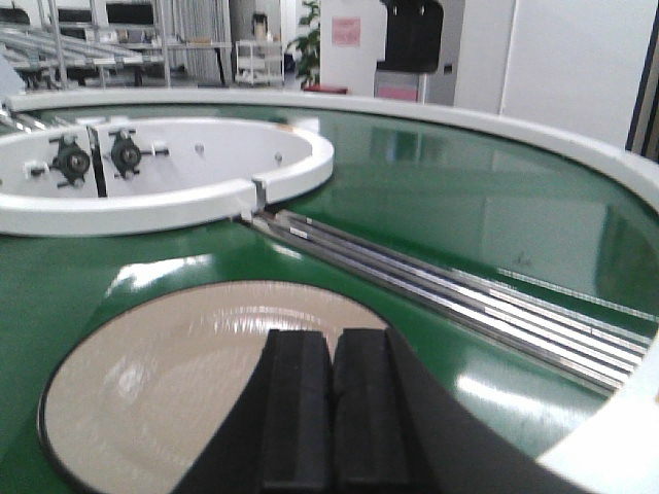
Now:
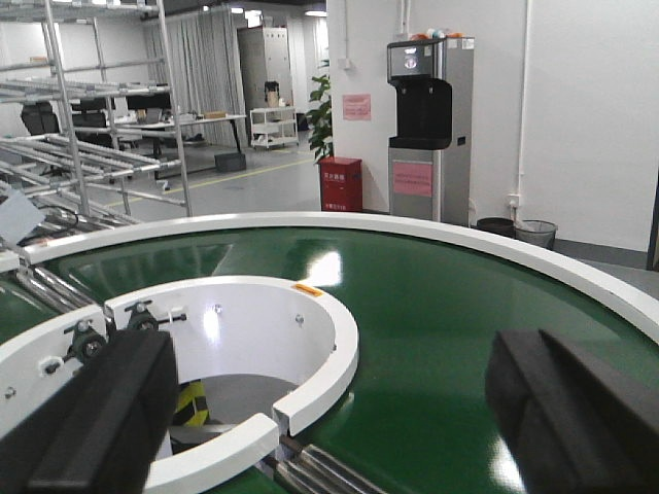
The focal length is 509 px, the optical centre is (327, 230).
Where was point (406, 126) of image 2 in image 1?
[394, 49]
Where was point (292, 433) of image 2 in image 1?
[269, 201]
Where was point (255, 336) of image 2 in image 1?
[235, 177]
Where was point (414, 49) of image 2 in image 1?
out of view
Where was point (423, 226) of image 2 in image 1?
[405, 107]
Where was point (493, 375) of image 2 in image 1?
on the gripper
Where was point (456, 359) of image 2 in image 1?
[424, 177]
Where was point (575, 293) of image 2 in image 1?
[539, 150]
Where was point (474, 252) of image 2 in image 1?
[449, 126]
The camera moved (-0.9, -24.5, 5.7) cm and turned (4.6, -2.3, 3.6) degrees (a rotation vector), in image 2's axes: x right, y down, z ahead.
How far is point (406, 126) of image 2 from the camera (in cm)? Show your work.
Same point in image 1: (394, 49)
Lens distortion: small
With the camera's turn undone = (394, 49) rotated by (-4.6, 2.3, -3.6) degrees = (403, 89)
Disparity in y = 89 - 126 = -37 px
Pixels from centre = 89 - 230 = -141 px
Depth = (focal length * move down - pixels from centre * move ahead) / disparity = (509 * (-24.5) - (-141) * 5.7) / (-37) = (-12470.5 - (-803.7)) / (-37) = -11666.8 / (-37) = 315.3 cm
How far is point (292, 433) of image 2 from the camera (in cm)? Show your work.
Same point in image 1: (269, 201)
Lens distortion: small
With the camera's turn undone = (269, 201) rotated by (-4.6, 2.3, -3.6) degrees = (289, 245)
Disparity in y = 245 - 433 = -188 px
Pixels from centre = 245 - 230 = 15 px
Depth = (focal length * move down - pixels from centre * move ahead) / disparity = (509 * (-24.5) - 15 * 5.7) / (-188) = (-12470.5 - 85.5) / (-188) = -12556 / (-188) = 66.8 cm
